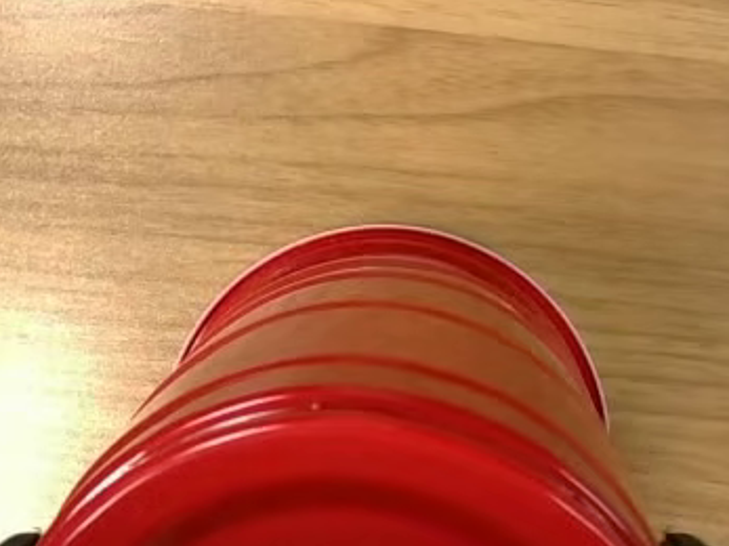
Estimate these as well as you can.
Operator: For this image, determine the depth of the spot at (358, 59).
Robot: The spot at (358, 59) appears at a camera distance of 17.7 centimetres.
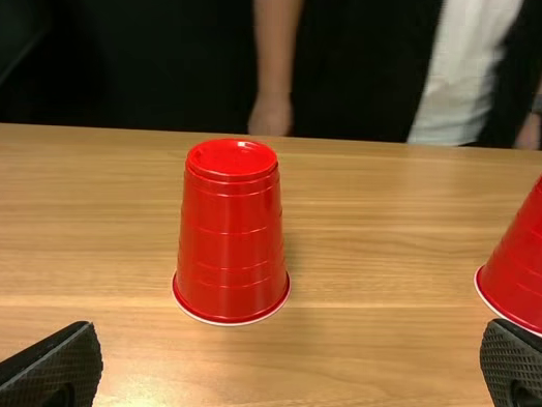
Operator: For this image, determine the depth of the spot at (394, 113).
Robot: The spot at (394, 113) appears at a camera distance of 63.7 centimetres.
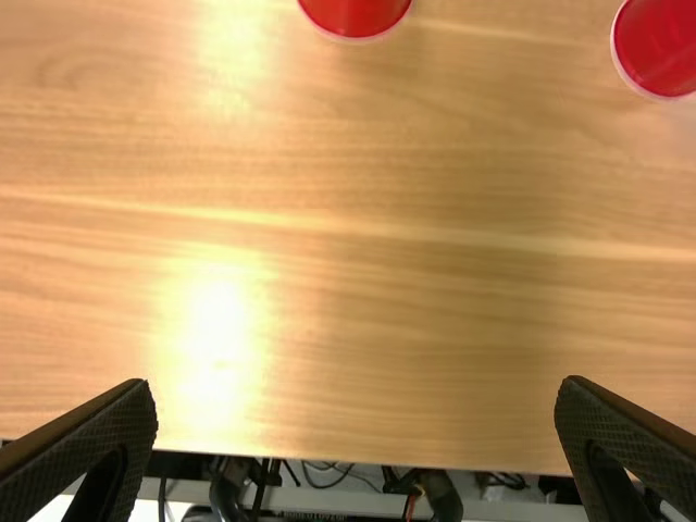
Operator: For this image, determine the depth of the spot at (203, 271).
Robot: The spot at (203, 271) appears at a camera distance of 31.4 centimetres.
